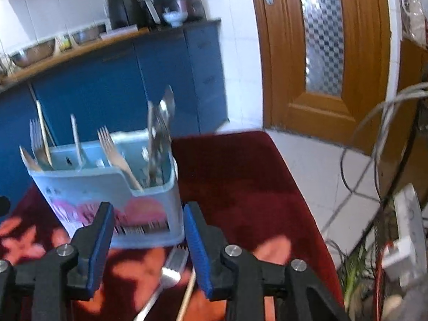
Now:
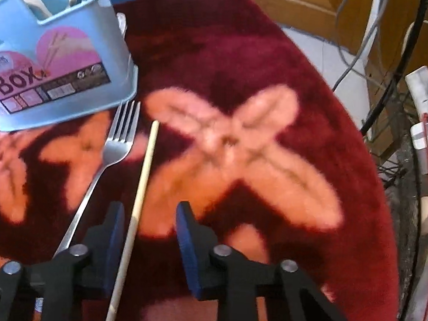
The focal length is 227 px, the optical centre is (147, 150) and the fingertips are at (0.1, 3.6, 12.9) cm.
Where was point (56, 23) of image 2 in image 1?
[144, 196]
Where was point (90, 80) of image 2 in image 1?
[156, 228]
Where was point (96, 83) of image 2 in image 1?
[159, 230]
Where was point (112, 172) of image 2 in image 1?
[167, 292]
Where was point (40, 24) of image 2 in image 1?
[133, 194]
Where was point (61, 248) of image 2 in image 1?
out of view
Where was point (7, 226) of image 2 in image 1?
[86, 313]
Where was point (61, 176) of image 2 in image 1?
[130, 289]
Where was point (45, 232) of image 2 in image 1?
out of view
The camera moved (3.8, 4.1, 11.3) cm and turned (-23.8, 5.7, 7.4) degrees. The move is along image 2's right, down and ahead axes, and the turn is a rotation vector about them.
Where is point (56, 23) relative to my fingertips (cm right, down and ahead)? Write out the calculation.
Same point in image 1: (144, 196)
Lens distortion: too large to triangulate
Estimated depth ≈ 14.0 cm
Right of the camera ≈ -6.8 cm
Down from the camera ≈ -9.5 cm
Offset = (right, down, depth) − fingertips = (-6.8, -9.5, 14.0) − (0.1, 3.6, 12.9) = (-6.9, -13.1, 1.1) cm
If I closed now, would that point be between the fingertips? no
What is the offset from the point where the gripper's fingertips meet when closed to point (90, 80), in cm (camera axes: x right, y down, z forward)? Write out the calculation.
Same point in image 1: (156, 228)
Lens distortion: too large to triangulate
Estimated depth ≈ 18.9 cm
Right of the camera ≈ -5.0 cm
Down from the camera ≈ -6.2 cm
Offset = (right, down, depth) − fingertips = (-5.0, -6.2, 18.9) − (0.1, 3.6, 12.9) = (-5.1, -9.8, 6.0) cm
If I closed now, would that point be between the fingertips? no
